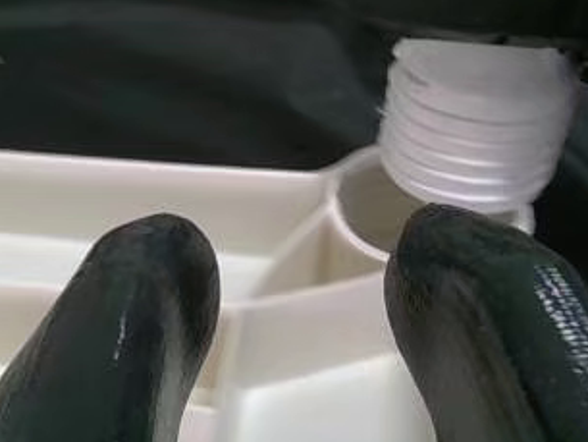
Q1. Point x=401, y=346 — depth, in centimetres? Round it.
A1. ~10 centimetres.

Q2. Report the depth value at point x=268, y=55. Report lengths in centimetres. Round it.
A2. ~34 centimetres.

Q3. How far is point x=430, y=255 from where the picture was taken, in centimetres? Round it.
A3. ~9 centimetres.

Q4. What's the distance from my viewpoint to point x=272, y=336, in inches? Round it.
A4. ~8 inches.

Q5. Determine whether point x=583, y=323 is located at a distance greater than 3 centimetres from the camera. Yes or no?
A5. Yes.

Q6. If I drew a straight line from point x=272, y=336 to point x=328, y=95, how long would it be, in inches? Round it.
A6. ~5 inches.

